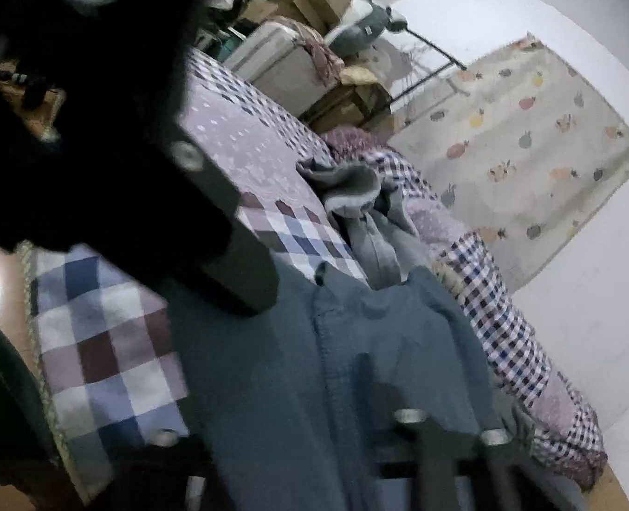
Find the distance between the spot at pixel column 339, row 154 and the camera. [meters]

0.969 meters

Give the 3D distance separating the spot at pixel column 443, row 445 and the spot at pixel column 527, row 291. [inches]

57.5 inches

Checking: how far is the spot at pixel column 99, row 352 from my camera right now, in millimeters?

113 millimeters

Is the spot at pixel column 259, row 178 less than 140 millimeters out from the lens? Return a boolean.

false

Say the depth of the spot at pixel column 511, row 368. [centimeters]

73.9 centimeters

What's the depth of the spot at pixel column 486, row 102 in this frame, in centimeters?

125.8 centimeters

